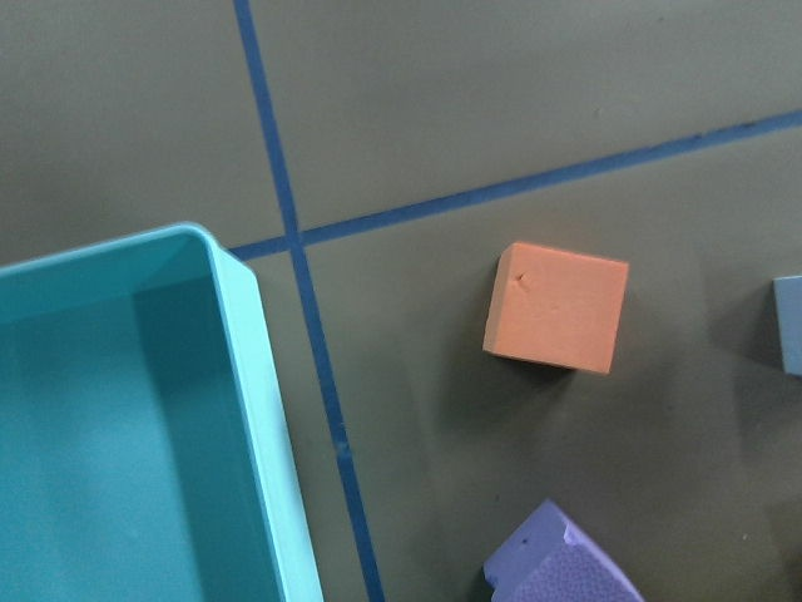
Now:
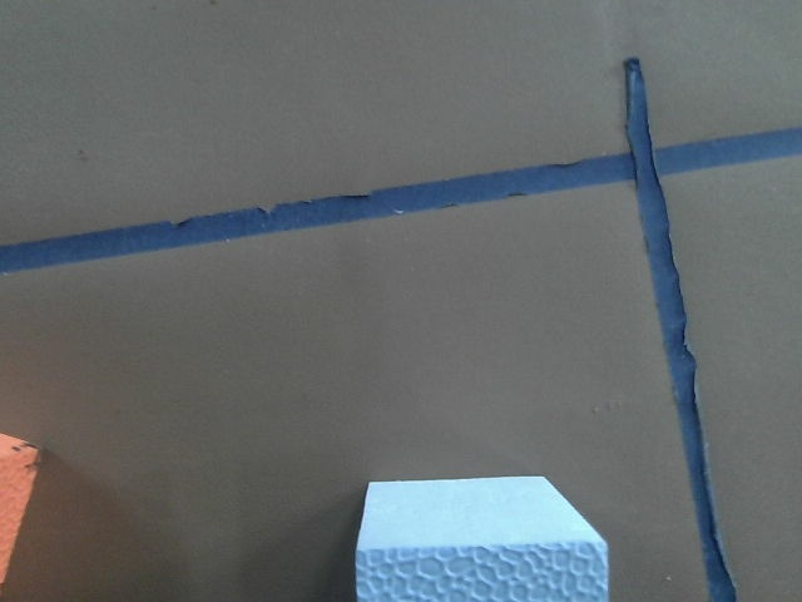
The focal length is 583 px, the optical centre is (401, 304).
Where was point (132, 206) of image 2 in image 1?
[628, 139]
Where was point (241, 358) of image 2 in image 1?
[697, 217]
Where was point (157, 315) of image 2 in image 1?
[648, 198]
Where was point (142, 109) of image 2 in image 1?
[627, 84]
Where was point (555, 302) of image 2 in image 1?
out of view
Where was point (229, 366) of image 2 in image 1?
[691, 222]
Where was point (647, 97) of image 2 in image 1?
out of view
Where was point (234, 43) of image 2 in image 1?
[674, 43]
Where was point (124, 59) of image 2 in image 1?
[613, 57]
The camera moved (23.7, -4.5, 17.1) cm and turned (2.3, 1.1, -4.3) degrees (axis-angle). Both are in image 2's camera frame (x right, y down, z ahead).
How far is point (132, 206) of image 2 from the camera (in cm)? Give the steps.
Match in image 1: (628, 139)
Lens distortion: small
Without the rotation = (628, 139) rotated by (-2.3, -1.1, 4.3) degrees = (624, 182)
Disparity in x = 624 - 132 = 492 px
Pixels from centre = 624 - 401 = 223 px
Depth = (focal length * move right - pixels from centre * move ahead) / disparity = (583 * 23.7 - 223 * 17.1) / 492 = (13817.1 - 3813.3) / 492 = 10003.8 / 492 = 20.3 cm
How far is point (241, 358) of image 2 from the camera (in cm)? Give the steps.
Match in image 1: (697, 217)
Lens distortion: small
Without the rotation = (697, 217) rotated by (-2.3, -1.1, 4.3) degrees = (687, 263)
Disparity in x = 687 - 241 = 446 px
Pixels from centre = 687 - 401 = 286 px
Depth = (focal length * move right - pixels from centre * move ahead) / disparity = (583 * 23.7 - 286 * 17.1) / 446 = (13817.1 - 4890.6) / 446 = 8926.5 / 446 = 20.0 cm
